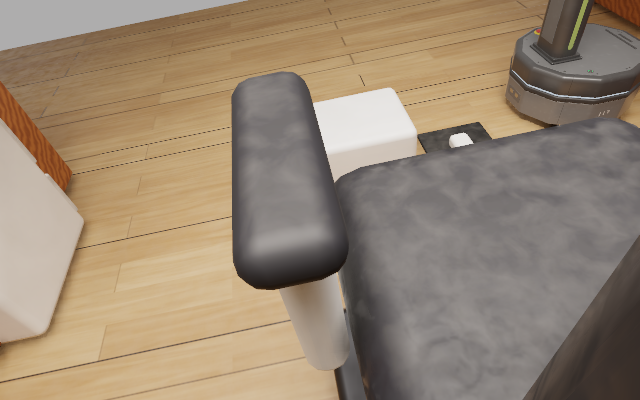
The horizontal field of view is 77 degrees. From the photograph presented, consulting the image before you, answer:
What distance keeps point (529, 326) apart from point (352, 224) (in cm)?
26.6

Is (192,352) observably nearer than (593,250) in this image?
No

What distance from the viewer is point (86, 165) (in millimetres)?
2058

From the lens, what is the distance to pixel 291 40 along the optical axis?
273.7cm

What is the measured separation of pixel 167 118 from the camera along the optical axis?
2264 mm

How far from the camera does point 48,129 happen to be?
235.8 centimetres

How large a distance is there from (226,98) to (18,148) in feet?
3.675

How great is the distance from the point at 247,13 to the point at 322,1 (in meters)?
0.602

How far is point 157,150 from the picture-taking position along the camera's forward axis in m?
2.064

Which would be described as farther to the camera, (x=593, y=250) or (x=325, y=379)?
(x=325, y=379)

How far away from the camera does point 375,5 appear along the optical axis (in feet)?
9.678

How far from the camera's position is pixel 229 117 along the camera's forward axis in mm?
2185

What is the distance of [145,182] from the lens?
189.9 cm

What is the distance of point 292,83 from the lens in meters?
0.470

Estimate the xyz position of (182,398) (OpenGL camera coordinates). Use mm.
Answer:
(-407, -588, -1184)

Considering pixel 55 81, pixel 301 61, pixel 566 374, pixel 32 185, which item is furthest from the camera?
pixel 55 81

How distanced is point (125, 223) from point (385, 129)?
3.839ft

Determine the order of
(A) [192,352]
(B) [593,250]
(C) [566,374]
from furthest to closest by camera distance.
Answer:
(A) [192,352] > (B) [593,250] > (C) [566,374]

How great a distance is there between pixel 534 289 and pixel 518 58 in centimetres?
158.0

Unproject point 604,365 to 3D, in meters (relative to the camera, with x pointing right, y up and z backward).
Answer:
(0.058, -0.034, -0.082)

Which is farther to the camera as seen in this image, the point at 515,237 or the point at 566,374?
the point at 515,237

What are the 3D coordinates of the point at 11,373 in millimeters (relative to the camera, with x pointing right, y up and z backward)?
(-1013, -570, -1314)

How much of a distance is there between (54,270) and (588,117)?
2196 millimetres
